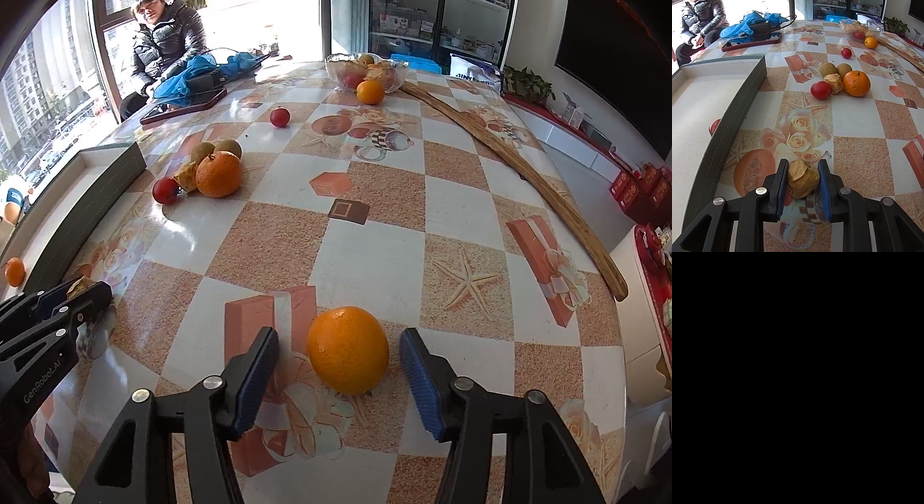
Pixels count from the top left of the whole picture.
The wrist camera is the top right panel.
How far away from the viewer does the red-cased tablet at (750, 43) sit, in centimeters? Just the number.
30.2

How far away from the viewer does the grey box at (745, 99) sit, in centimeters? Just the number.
15.9

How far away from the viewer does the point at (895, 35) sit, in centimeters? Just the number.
43.7

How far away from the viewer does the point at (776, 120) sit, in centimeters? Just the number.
16.1

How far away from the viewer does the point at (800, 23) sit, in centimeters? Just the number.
43.6

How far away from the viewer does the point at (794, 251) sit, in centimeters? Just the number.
8.1

